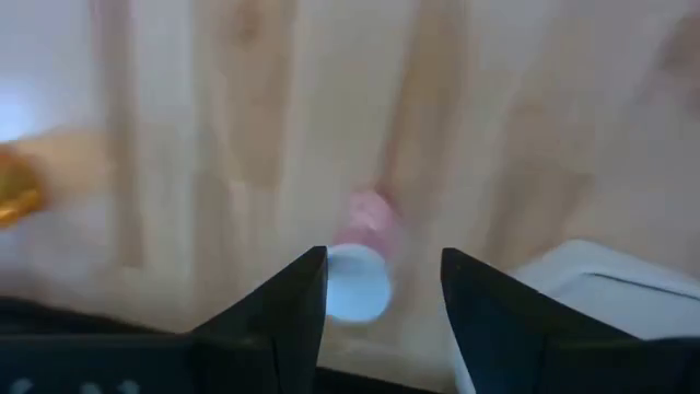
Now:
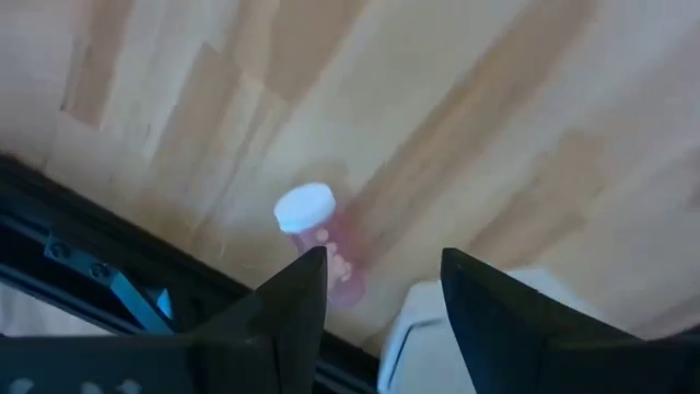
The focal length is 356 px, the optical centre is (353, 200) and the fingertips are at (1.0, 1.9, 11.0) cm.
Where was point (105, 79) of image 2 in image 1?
[138, 227]
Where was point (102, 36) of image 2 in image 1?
[125, 197]
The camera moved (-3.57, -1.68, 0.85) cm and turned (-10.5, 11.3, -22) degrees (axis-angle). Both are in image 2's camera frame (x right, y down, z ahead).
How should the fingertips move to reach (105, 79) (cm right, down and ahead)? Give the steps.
Same point in image 1: (138, 227)
Lens distortion: small
With the camera's turn undone = (138, 227) rotated by (10.5, -11.3, 22) degrees = (42, 48)
Disparity in x = 42 − 105 = -63 px
Pixels from centre = 42 − 353 = -311 px
Depth = (focal length × move right − pixels from centre × move ahead) / disparity = (356 × (-3.57) − (-311) × 0.85) / (-63) = (-1270.92 − (-264.35)) / (-63) = -1006.57 / (-63) = 16.0 cm
Right of the camera ≈ -11.3 cm
Down from the camera ≈ -5.5 cm
From the fingertips = (right, down, depth) − fingertips = (-11.3, -5.5, 16.0) − (1.0, 1.9, 11.0) = (-12.3, -7.4, 5.0) cm
Between the fingers? no
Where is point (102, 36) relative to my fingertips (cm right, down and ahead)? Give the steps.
Same point in image 1: (125, 197)
Lens distortion: small
With the camera's turn undone = (125, 197) rotated by (10.5, -11.3, 22) degrees = (34, 6)
Disparity in x = 34 − 102 = -68 px
Pixels from centre = 34 − 353 = -319 px
Depth = (focal length × move right − pixels from centre × move ahead) / disparity = (356 × (-3.57) − (-319) × 0.85) / (-68) = (-1270.92 − (-271.15)) / (-68) = -999.77 / (-68) = 14.7 cm
Right of the camera ≈ -10.5 cm
Down from the camera ≈ -6.9 cm
From the fingertips = (right, down, depth) − fingertips = (-10.5, -6.9, 14.7) − (1.0, 1.9, 11.0) = (-11.5, -8.8, 3.7) cm
Between the fingers? no
